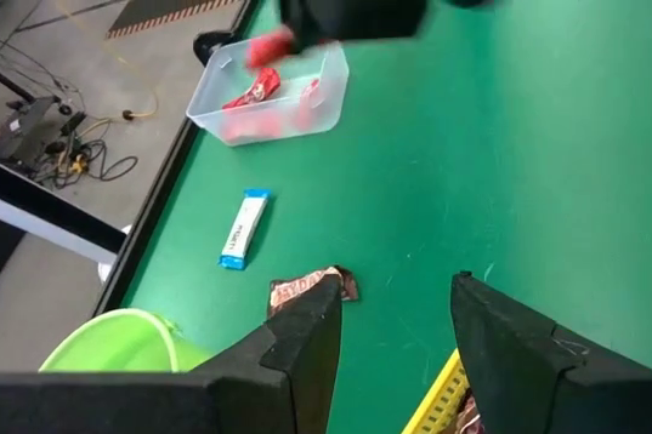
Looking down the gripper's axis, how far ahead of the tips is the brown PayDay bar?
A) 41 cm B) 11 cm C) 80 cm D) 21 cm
D)
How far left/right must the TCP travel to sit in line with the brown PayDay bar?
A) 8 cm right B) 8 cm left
B)
